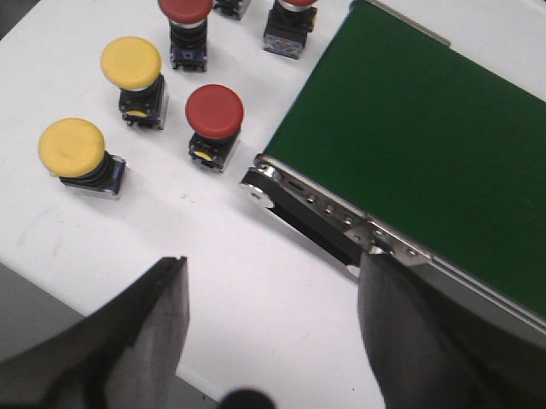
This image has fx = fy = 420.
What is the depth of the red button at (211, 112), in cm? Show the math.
Physical size ~ 3.7 cm
Endpoints: (186, 112), (243, 112)
Size in pixels = 243 - 186 = 57 px
Depth = focal length * physical size / size in pixels = 420 * 3.7 / 57 = 27.3 cm
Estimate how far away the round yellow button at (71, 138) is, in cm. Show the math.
Physical size ~ 3.7 cm
Endpoints: (71, 118), (71, 176)
Size in pixels = 176 - 118 = 58 px
Depth = focal length * physical size / size in pixels = 420 * 3.7 / 58 = 26.8 cm
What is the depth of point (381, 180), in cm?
28.1
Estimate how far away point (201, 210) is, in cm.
32.9
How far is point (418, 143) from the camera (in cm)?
29.4
